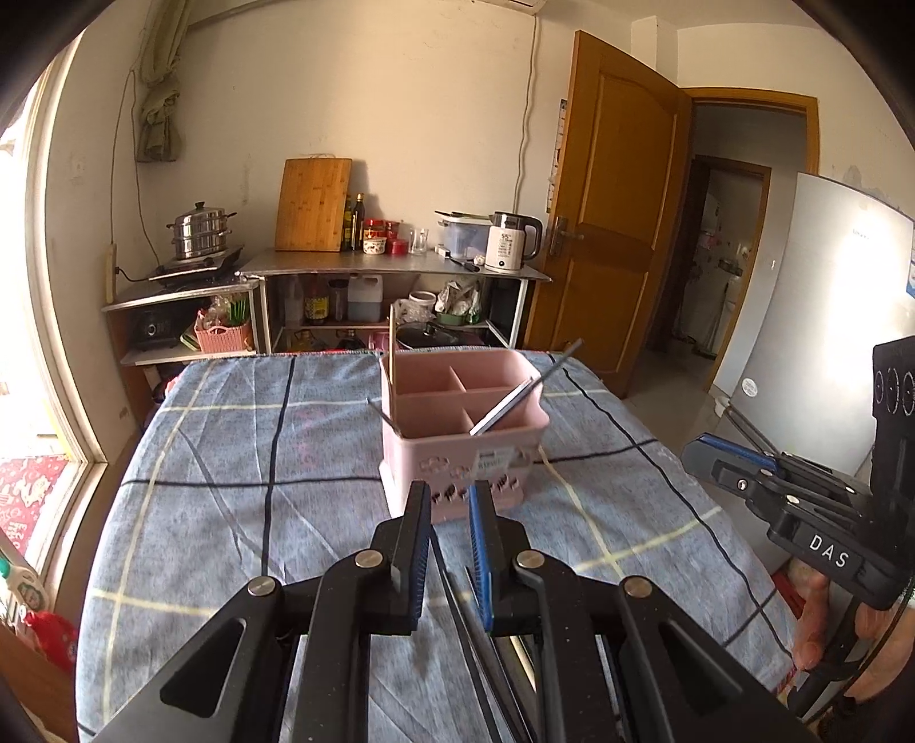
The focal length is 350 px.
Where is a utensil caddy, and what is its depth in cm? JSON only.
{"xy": [421, 452], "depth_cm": 28.7}
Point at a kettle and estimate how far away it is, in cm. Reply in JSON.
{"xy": [506, 254], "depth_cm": 125.0}
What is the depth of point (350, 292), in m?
1.477
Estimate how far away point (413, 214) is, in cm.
147.8
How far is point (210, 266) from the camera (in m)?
0.964
